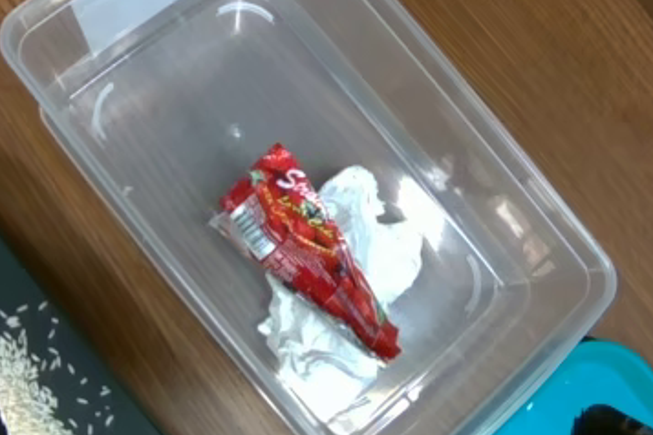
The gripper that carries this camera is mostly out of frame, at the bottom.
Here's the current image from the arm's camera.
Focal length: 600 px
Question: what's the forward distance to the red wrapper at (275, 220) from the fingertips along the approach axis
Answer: 0.232m.

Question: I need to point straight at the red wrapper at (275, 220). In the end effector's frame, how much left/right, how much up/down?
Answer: 0.009m to the left / 0.077m down.

